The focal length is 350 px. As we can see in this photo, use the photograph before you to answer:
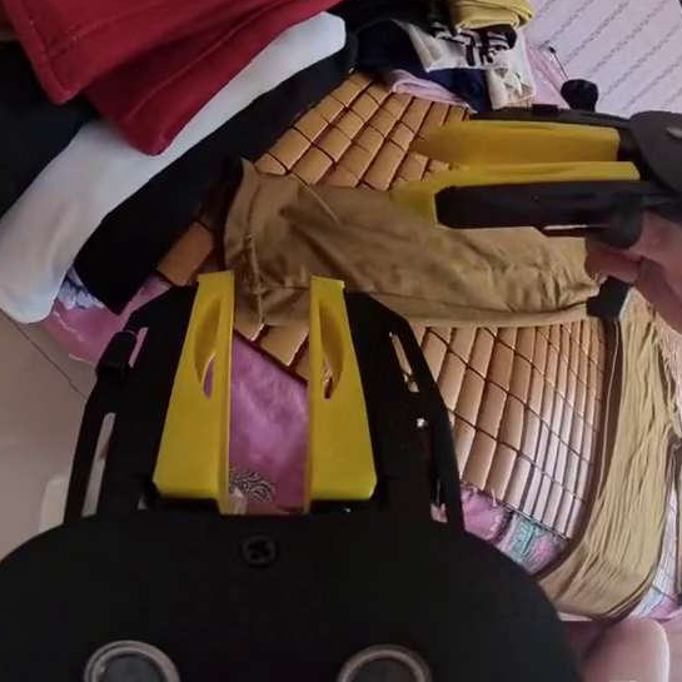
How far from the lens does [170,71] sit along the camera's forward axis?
0.120 metres

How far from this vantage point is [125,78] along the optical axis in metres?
0.111

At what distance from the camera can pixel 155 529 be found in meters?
0.049

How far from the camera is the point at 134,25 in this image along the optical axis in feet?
0.273

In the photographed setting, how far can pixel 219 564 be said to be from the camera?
4.8cm

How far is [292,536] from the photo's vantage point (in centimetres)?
5.4

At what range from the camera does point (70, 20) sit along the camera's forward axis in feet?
0.212

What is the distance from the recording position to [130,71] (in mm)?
110
